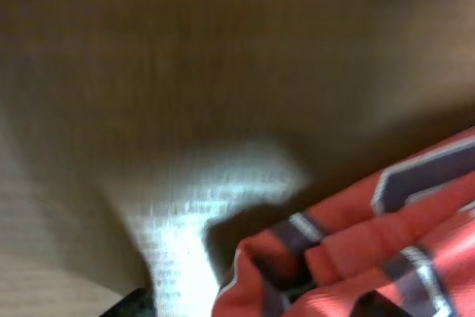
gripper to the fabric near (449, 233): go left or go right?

Right

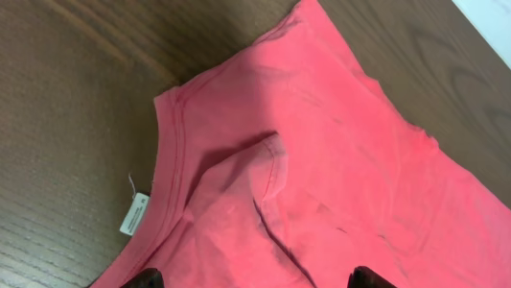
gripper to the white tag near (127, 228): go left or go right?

Left

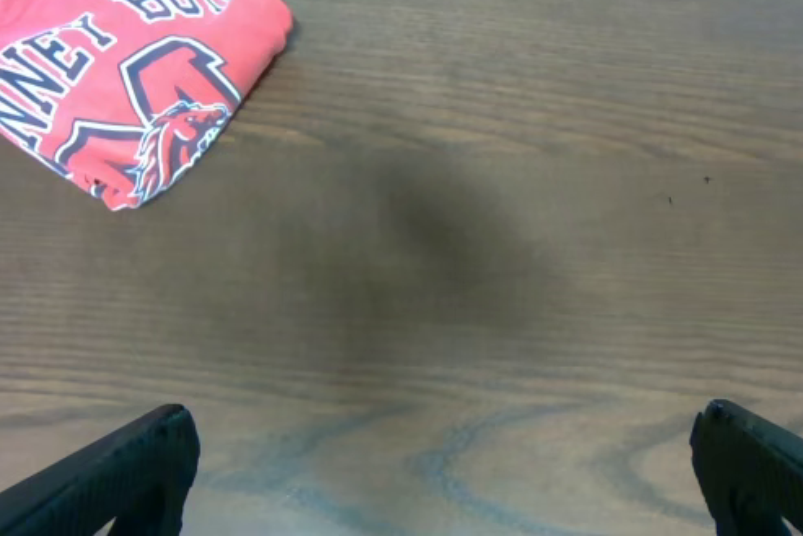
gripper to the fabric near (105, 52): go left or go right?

Left

